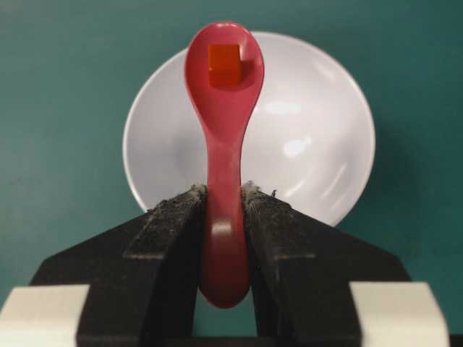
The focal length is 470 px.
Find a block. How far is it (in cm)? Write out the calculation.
Location: (223, 63)
Endpoints: (225, 44), (225, 87)
Apparent span = 87 - 44 = 43 px
Physical span ≈ 1.5 cm
Depth = focal length · physical span / apparent span = 470 · 1.5 / 43 = 16.4 cm
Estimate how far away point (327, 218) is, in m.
0.271
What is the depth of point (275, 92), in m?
0.345
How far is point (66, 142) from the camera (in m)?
0.370
